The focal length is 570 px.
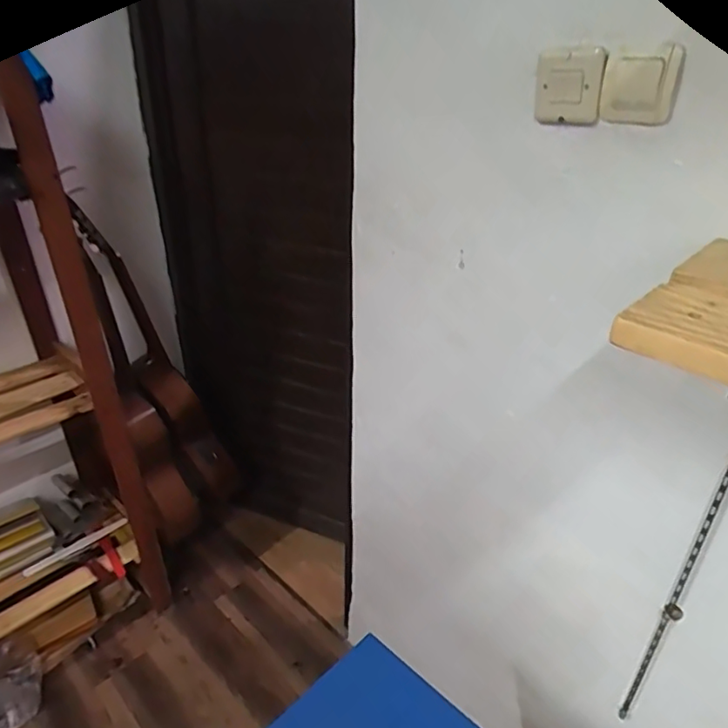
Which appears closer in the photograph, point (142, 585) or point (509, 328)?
point (509, 328)

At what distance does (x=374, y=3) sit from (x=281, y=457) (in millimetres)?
1402

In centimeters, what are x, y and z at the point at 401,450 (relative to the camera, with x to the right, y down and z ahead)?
(8.0, 18.8, 123.0)

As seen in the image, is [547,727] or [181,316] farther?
[181,316]

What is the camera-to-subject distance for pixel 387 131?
3.383 ft

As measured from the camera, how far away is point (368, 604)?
5.097ft

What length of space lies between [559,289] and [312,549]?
4.776 feet

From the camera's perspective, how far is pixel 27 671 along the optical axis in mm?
1543

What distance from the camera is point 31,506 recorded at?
161.4cm

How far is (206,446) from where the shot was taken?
1657mm

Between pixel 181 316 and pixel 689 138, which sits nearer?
pixel 689 138

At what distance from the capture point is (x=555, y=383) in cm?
90.3

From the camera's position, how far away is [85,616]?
1725mm

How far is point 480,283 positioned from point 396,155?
0.33 m

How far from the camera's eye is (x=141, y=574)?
1805mm

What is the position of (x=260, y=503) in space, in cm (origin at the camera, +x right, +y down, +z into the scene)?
(-38.8, 52.5, 212.6)

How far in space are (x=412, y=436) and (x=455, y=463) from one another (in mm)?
107

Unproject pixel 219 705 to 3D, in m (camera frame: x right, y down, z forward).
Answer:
(-0.397, 0.935, 1.548)

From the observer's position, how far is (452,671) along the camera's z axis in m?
1.37

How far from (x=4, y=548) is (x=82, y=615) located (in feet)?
1.11

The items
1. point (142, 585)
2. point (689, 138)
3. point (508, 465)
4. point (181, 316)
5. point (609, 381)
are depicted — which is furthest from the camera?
point (181, 316)

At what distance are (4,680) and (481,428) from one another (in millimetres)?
1444

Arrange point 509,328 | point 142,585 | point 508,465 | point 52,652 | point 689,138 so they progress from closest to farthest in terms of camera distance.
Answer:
point 689,138, point 509,328, point 508,465, point 52,652, point 142,585
